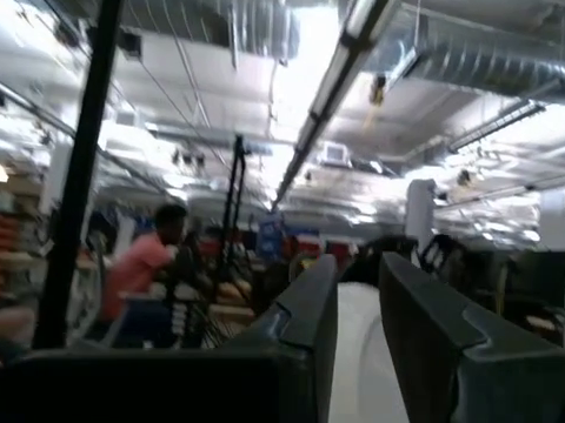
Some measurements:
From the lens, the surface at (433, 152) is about 4.41 m away.
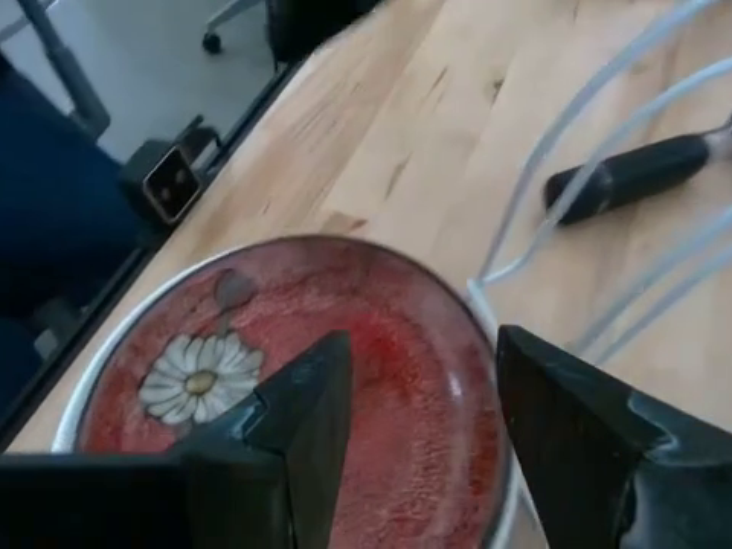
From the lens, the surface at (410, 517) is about 0.23 m away.
